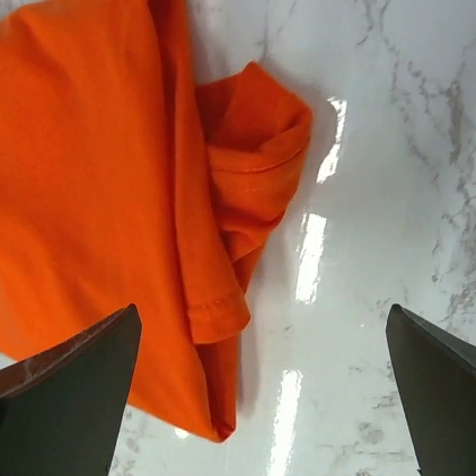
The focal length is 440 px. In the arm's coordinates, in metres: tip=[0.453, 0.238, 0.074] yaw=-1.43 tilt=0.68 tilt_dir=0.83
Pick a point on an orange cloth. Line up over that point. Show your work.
Orange cloth: pixel (95, 184)
Spot straight below the gripper: (321, 263)
Gap right in the picture ~ -0.101 m
Gap up in the picture ~ 0.033 m
Picture right, in the arm's axes = (cos(yaw), sin(yaw)) = (cos(-1.43), sin(-1.43)) = (0.140, -0.990)
Picture up, in the arm's axes = (-sin(yaw), cos(yaw)) = (0.990, 0.140)
Move = gap right * picture right + gap up * picture up = -0.101 * (0.140, -0.990) + 0.033 * (0.990, 0.140) = (0.019, 0.105) m
Goal = tip + move = (0.453, 0.238) + (0.019, 0.105) = (0.472, 0.343) m
Length of the move = sqrt(0.019**2 + 0.105**2) = 0.107 m
Already lined up (within 0.02 m)? 0.107 >= 0.02, so no
